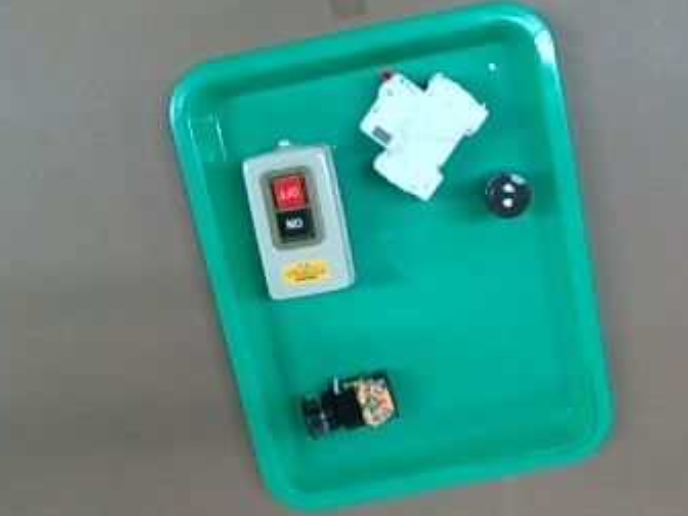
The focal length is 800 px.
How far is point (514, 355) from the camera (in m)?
0.599
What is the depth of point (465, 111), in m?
0.527
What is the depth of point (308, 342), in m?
0.597
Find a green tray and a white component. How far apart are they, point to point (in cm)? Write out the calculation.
Green tray: pixel (469, 304), depth ≈ 59.0 cm
White component: pixel (418, 127), depth ≈ 52.9 cm
Offset in the image plane ≈ 12.4 cm
Depth offset = 59.0 - 52.9 = 6.1 cm
Distance = sqrt(offset in the image plane^2 + depth offset^2) = sqrt(12.4^2 + 6.1^2) = 13.8 cm
